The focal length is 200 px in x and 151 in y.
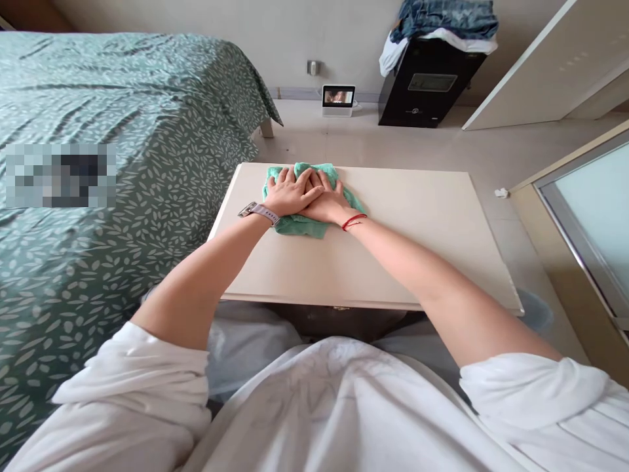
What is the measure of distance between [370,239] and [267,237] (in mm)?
190

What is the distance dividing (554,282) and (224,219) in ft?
5.351

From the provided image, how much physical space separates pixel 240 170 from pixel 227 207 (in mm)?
133

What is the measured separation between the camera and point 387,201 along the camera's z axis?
0.443 metres

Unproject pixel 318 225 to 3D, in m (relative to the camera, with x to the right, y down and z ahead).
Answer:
(0.008, -0.026, 0.387)

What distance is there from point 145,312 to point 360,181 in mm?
458

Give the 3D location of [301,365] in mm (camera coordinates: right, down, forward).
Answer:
(-17, 220, 258)

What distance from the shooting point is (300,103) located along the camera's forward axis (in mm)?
1471

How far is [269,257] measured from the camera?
36.4cm

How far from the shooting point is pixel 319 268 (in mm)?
351

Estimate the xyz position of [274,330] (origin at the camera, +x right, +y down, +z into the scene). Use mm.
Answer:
(-84, 263, 424)

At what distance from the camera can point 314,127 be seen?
1.416 metres

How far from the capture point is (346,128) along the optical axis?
1491mm

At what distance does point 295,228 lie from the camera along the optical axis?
0.386 metres

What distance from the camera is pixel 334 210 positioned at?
36.8 cm

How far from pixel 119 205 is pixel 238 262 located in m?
0.363

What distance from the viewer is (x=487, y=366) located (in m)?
0.156
